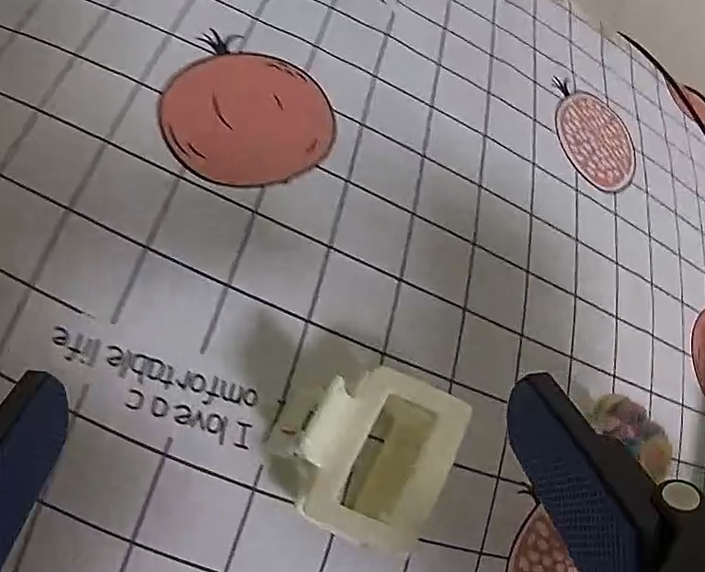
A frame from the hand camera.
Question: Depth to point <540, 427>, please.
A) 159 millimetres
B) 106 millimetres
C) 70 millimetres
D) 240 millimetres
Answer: B)

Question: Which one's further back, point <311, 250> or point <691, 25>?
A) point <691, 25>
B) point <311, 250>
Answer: A)

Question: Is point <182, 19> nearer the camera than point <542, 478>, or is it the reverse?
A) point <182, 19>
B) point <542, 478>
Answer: B)

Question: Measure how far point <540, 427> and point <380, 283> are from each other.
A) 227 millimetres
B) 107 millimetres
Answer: B)

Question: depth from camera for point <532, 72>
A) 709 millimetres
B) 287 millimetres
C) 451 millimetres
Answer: B)

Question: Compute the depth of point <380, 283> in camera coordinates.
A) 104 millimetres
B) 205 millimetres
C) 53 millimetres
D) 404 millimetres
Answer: B)

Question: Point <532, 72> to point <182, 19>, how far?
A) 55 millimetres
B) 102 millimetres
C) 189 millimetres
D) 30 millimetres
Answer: C)

